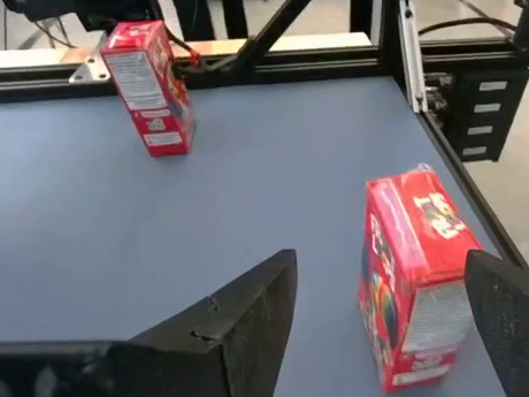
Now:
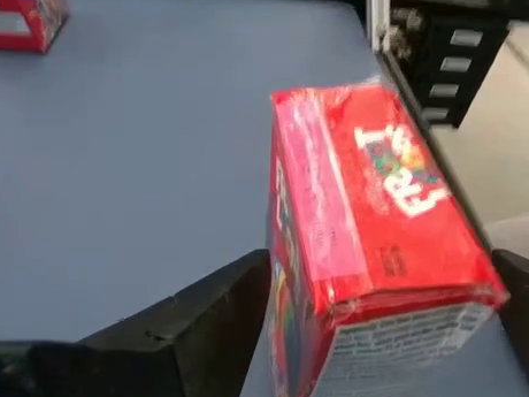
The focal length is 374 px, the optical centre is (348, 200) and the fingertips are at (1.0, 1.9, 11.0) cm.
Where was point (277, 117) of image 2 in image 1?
[372, 194]
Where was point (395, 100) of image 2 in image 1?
[433, 177]
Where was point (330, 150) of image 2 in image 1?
[402, 208]
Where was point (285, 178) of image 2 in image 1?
[380, 224]
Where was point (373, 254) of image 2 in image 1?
[430, 257]
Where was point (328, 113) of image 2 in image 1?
[398, 189]
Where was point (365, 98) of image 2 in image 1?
[416, 179]
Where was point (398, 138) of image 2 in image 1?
[436, 200]
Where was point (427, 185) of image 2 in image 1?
[453, 222]
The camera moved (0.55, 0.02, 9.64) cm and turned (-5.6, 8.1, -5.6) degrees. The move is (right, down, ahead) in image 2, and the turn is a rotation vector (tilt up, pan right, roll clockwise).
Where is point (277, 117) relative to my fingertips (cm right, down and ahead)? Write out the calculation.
Match in image 1: (372, 194)
Lens distortion: small
Without the rotation = (372, 194) rotated by (5.6, -8.1, 5.6) degrees = (321, 157)
Disparity in x = 321 - 277 = 44 px
Pixels from centre = 321 - 348 = -27 px
Depth = (focal length * move right - pixels from centre * move ahead) / disparity = (374 * 0.55 - (-27) * 9.64) / 44 = (205.7 - (-260.28)) / 44 = 465.98 / 44 = 10.6 cm
Right of the camera = (x - centre x) * depth / focal length = (277 - 348) * 10.6 / 374 = -2.0 cm
Down from the camera = (y - centre y) * depth / focal length = (117 - 200) * 10.6 / 374 = -2.4 cm
Offset = (right, down, depth) - fingertips = (-2.0, -2.4, 10.6) - (1.0, 1.9, 11.0) = (-3.0, -4.3, -0.4) cm
Between the fingers? no
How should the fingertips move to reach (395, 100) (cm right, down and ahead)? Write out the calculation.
Match in image 1: (433, 177)
Lens distortion: small
Without the rotation = (433, 177) rotated by (5.6, -8.1, 5.6) degrees = (383, 147)
Disparity in y = 147 - 100 = 47 px
Pixels from centre = 147 - 200 = -53 px
Depth = (focal length * move down - pixels from centre * move ahead) / disparity = (374 * 0.02 - (-53) * 9.64) / 47 = (7.48 - (-510.92)) / 47 = 518.4 / 47 = 11.0 cm
Right of the camera = (x - centre x) * depth / focal length = (395 - 348) * 11.0 / 374 = 1.4 cm
Down from the camera = (y - centre y) * depth / focal length = (100 - 200) * 11.0 / 374 = -2.9 cm
Offset = (right, down, depth) - fingertips = (1.4, -2.9, 11.0) - (1.0, 1.9, 11.0) = (0.4, -4.8, 0.0) cm
Between the fingers? no
